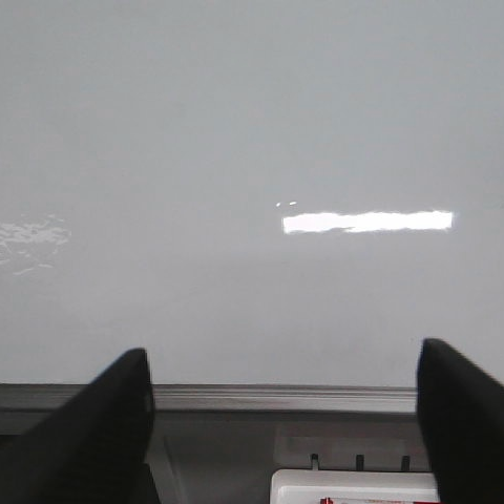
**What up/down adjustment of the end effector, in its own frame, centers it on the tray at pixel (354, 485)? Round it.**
down by 11 inches

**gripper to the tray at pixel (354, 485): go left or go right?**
right

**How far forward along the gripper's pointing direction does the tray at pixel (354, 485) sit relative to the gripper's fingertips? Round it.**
10 inches

